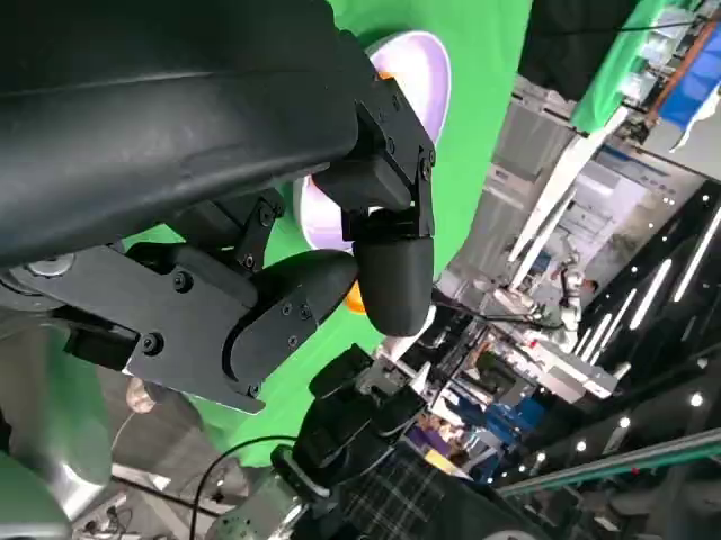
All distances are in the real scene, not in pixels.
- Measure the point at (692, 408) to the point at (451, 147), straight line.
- 136.7 in.
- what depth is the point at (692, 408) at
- 120.0 in.
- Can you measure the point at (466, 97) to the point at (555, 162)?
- 36.3 in.
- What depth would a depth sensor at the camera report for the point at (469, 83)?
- 19.6 in.
